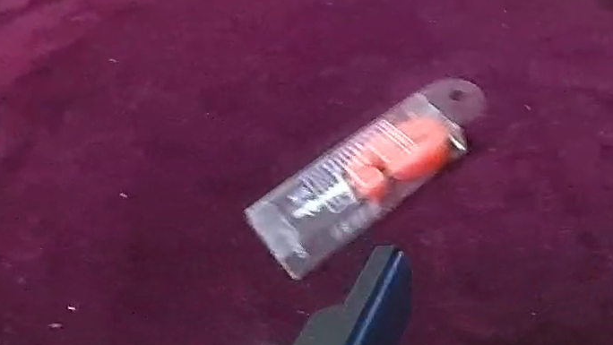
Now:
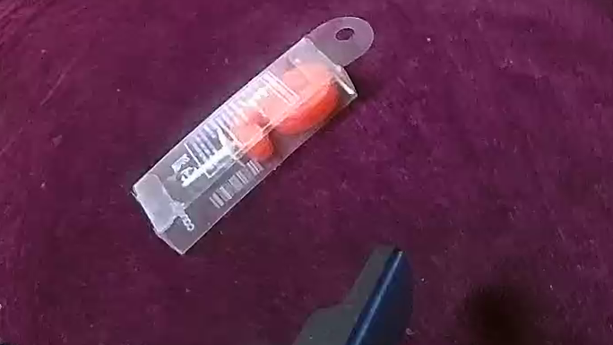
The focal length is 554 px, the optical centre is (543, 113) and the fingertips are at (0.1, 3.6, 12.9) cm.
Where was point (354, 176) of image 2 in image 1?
[467, 221]
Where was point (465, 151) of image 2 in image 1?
[571, 208]
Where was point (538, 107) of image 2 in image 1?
out of view
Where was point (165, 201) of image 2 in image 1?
[283, 229]
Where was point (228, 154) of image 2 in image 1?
[346, 191]
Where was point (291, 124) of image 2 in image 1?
[409, 170]
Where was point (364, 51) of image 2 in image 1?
[478, 113]
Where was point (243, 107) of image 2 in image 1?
[361, 150]
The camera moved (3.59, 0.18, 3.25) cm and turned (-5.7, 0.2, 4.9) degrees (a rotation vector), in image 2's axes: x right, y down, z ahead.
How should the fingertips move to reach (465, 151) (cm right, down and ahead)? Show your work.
Same point in image 1: (571, 208)
Lens distortion: small
With the camera's turn undone = (571, 208) rotated by (5.7, -0.2, -4.9) degrees = (574, 149)
Disparity in x = 574 - 465 = 109 px
Pixels from centre = 574 - 543 = 31 px
Depth = (focal length × move right - pixels from centre × move ahead) / disparity = (554 × 3.59 - 31 × 3.25) / 109 = (1988.86 - 100.75) / 109 = 1888.11 / 109 = 17.3 cm
Right of the camera = (x - centre x) × depth / focal length = (465 - 543) × 17.3 / 554 = -2.4 cm
Down from the camera = (y - centre y) × depth / focal length = (151 - 113) × 17.3 / 554 = 1.2 cm
From the fingertips = (right, down, depth) - fingertips = (-2.4, 1.2, 17.3) - (0.1, 3.6, 12.9) = (-2.5, -2.4, 4.4) cm
Between the fingers? no
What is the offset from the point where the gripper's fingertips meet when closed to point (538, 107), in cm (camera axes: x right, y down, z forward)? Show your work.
Same point in image 1: out of view, so can't triangulate
Estimated depth ≈ 18.1 cm
Right of the camera = (x - centre x) × depth / focal length = (538 - 543) × 18.1 / 554 = -0.2 cm
Down from the camera = (y - centre y) × depth / focal length = (107 - 113) × 18.1 / 554 = -0.2 cm
From the fingertips = (right, down, depth) - fingertips = (-0.2, -0.2, 18.1) - (0.1, 3.6, 12.9) = (-0.3, -3.8, 5.2) cm
Between the fingers? no
